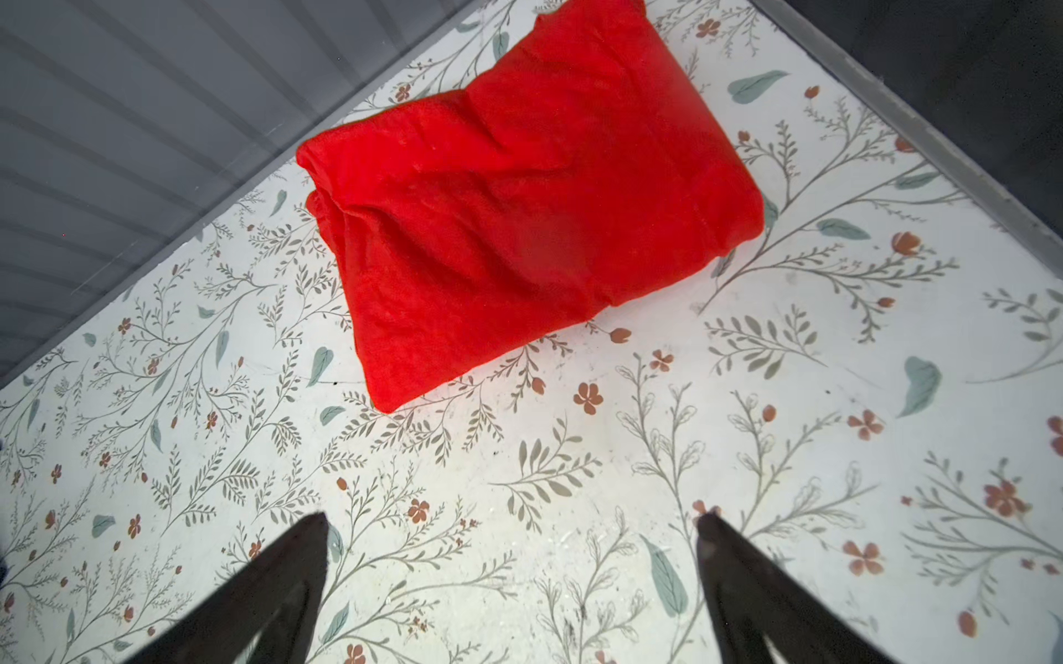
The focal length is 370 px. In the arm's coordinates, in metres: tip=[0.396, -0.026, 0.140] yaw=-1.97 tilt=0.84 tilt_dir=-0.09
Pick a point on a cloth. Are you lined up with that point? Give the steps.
Cloth: pixel (537, 195)
Where the gripper would land if lowered vertically: (583, 490)
Error right in the image ≈ -0.011 m
Error up in the image ≈ 0.160 m
Image right, in the arm's axes = (cos(yaw), sin(yaw)) = (cos(-1.97), sin(-1.97)) = (-0.389, -0.921)
Image up, in the arm's axes = (-sin(yaw), cos(yaw)) = (0.921, -0.389)
Move = error right × image right + error up × image up = -0.011 × (-0.389, -0.921) + 0.160 × (0.921, -0.389) = (0.152, -0.052) m
Target = tip + move = (0.396, -0.026) + (0.152, -0.052) = (0.548, -0.078) m
Distance to move = √(0.152² + (-0.052)²) = 0.161 m
Lined up (within 0.02 m)? 0.161 ≥ 0.02, so no
